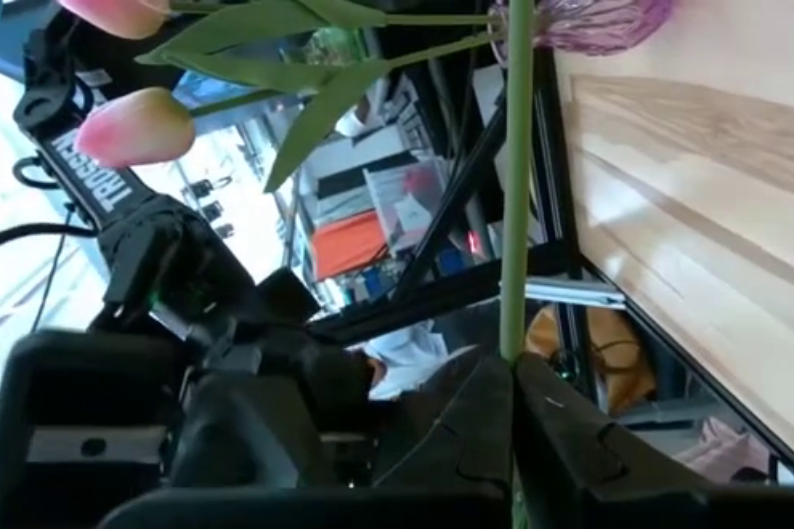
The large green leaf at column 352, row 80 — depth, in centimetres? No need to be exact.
~27 cm
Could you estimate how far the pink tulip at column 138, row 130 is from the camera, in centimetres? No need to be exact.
~22 cm
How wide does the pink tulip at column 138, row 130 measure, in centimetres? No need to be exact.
~3 cm
